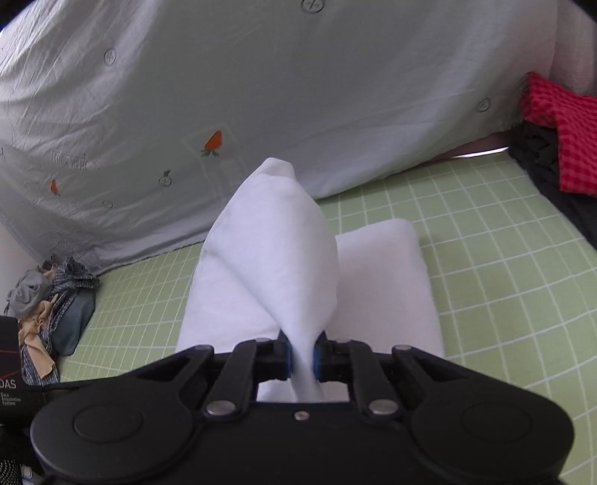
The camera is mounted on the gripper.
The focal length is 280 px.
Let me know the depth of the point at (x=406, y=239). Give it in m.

0.276 meters or so.

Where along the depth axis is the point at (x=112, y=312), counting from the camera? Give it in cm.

It's about 50.4 centimeters away.

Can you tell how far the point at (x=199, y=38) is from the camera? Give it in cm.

About 25.2 centimeters.

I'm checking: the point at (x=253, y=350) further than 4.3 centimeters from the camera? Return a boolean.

True

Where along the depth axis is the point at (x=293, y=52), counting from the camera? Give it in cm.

About 28.1 centimeters from the camera.

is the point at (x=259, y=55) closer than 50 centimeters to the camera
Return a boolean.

True

